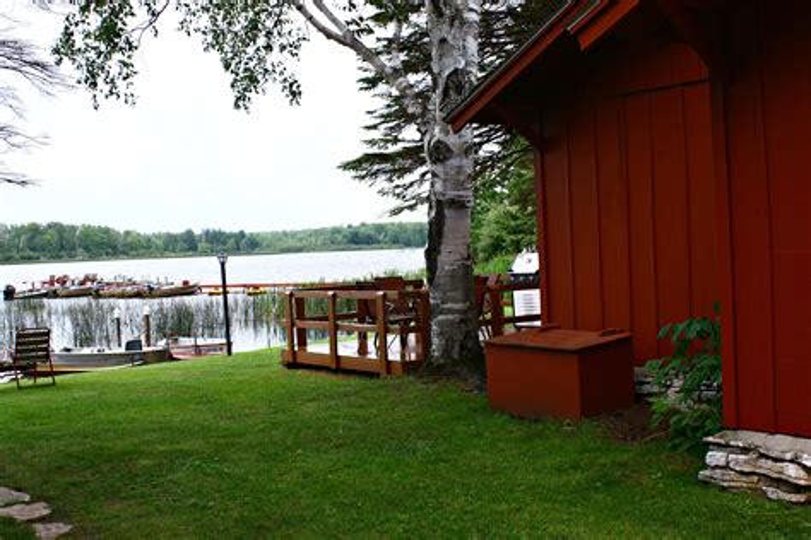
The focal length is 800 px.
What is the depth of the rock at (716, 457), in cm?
455.5
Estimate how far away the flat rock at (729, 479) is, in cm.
448.0
